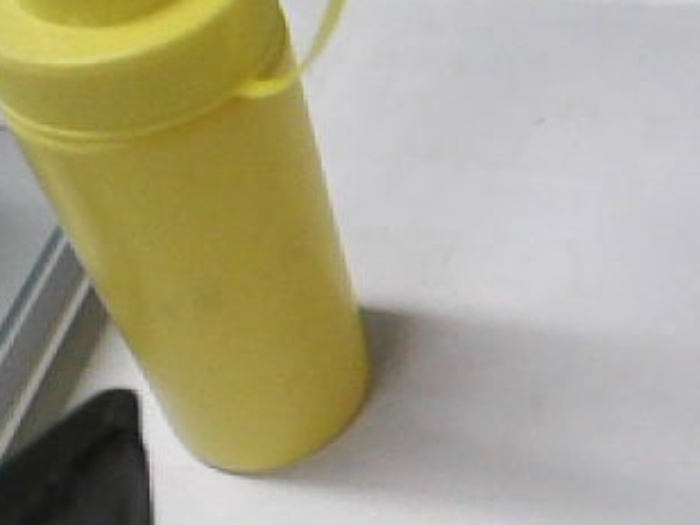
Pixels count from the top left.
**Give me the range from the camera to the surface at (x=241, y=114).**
9.1in

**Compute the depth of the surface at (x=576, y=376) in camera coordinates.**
13.4in

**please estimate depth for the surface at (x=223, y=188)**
9.4in

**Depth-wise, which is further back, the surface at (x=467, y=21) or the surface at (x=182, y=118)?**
The surface at (x=467, y=21)

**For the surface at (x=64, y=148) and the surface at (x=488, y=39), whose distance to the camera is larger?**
The surface at (x=488, y=39)

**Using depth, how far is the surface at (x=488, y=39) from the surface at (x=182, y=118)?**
9.8in

